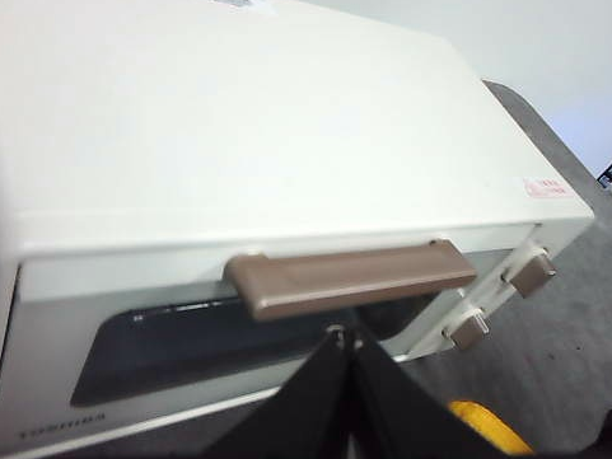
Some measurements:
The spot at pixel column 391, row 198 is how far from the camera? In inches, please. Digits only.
12
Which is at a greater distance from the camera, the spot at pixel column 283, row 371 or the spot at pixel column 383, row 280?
spot at pixel column 283, row 371
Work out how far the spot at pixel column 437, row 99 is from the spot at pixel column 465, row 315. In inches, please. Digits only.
7
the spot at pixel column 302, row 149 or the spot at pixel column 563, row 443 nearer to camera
spot at pixel column 302, row 149
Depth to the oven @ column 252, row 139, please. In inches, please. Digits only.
11
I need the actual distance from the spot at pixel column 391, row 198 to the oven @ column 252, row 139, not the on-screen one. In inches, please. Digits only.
3
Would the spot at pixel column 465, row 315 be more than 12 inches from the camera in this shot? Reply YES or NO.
YES
